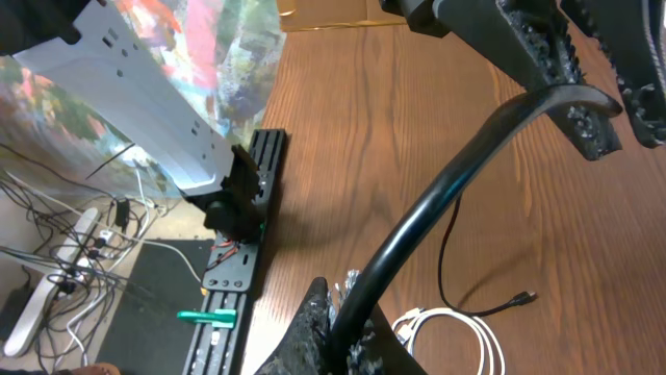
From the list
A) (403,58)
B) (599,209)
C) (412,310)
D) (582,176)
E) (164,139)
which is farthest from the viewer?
(403,58)

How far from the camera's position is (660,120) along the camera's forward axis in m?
0.099

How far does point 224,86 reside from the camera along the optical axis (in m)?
1.032

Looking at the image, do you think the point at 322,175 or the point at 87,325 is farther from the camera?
the point at 87,325

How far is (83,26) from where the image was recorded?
0.236 meters

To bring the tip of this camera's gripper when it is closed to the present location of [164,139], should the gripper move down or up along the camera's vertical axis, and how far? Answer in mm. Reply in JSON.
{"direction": "up", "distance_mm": 78}

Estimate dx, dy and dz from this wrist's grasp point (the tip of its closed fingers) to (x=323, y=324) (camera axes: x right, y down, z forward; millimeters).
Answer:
(-1, -7, -27)

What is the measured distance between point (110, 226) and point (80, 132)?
52.1 cm

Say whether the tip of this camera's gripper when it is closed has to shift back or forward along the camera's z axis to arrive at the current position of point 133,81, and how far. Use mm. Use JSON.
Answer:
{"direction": "forward", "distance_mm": 176}

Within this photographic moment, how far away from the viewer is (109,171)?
147.6 cm

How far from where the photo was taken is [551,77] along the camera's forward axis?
120 millimetres

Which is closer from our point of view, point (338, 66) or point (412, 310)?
point (412, 310)

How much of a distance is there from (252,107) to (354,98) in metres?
0.519

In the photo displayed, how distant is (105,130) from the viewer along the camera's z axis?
49.63 inches

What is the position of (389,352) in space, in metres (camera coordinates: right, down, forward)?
(0.010, 0.028, 0.057)

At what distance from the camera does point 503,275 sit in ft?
1.458

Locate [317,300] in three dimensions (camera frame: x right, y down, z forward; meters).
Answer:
(-0.003, 0.026, 0.077)

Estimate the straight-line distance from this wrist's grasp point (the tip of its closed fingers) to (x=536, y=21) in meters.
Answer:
0.128

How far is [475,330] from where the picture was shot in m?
0.412

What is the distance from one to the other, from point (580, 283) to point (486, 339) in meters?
0.145

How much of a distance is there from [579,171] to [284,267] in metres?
0.472

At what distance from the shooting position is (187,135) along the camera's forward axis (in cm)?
32.8

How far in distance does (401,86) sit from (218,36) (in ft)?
1.735

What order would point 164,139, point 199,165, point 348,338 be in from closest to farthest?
point 348,338
point 164,139
point 199,165

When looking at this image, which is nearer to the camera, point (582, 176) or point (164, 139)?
point (164, 139)

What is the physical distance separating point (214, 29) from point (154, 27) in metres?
0.165

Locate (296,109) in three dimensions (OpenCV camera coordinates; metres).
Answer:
(-0.067, -0.152, 0.676)
